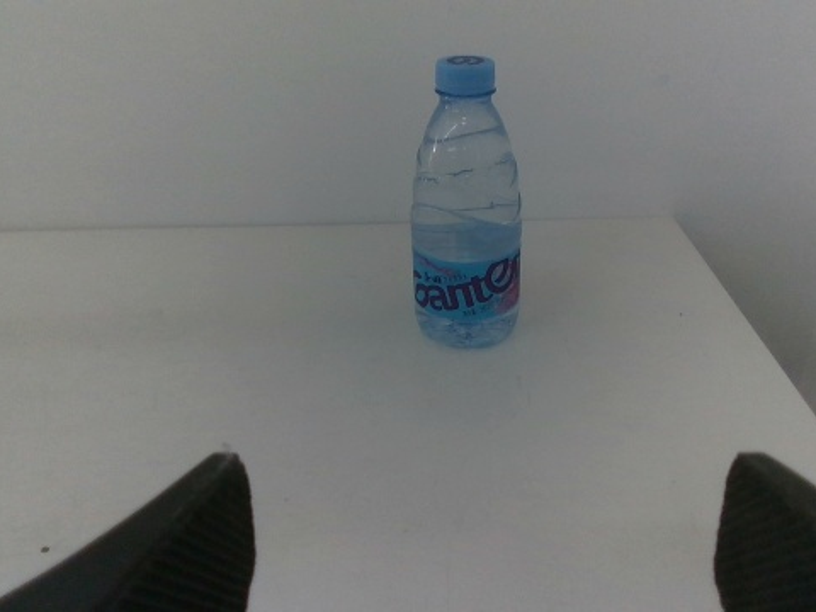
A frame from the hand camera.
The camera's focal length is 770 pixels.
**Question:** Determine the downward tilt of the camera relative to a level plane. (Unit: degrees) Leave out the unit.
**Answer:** 30

